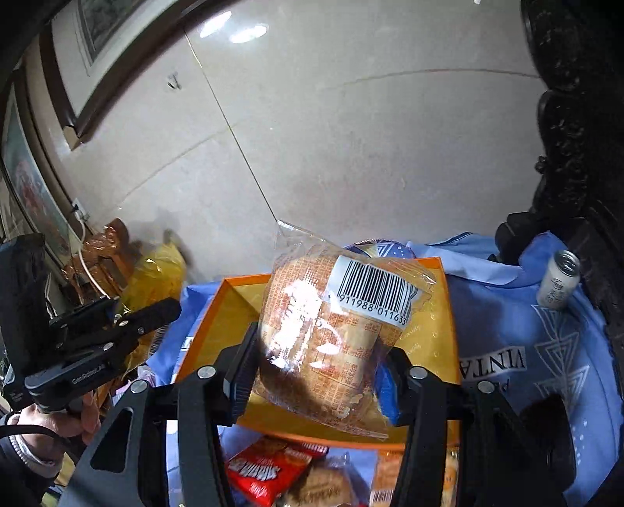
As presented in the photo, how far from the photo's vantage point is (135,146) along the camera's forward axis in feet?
1.152

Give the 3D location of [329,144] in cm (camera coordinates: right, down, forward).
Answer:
(2.4, -17.8, 32.2)

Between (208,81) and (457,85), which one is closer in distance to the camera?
(457,85)

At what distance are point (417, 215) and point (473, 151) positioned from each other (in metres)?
0.149

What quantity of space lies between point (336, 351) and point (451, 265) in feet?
1.190

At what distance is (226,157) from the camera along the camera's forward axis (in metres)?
0.359

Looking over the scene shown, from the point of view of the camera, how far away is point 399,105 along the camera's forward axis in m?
0.260

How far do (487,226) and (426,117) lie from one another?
0.754ft

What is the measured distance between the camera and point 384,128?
28.8 centimetres

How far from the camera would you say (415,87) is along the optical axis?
0.235m

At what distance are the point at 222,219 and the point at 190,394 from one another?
0.441 m

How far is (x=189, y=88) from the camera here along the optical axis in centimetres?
27.1

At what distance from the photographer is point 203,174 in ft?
1.273

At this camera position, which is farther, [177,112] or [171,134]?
[171,134]

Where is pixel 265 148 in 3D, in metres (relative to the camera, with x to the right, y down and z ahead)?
(-0.074, -0.182, 0.341)

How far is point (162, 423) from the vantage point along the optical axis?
0.057 metres

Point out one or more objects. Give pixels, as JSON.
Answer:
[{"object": "orange box", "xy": [445, 351]}, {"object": "clear-wrapped bread", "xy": [335, 332]}]

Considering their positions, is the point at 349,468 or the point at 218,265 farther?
the point at 218,265
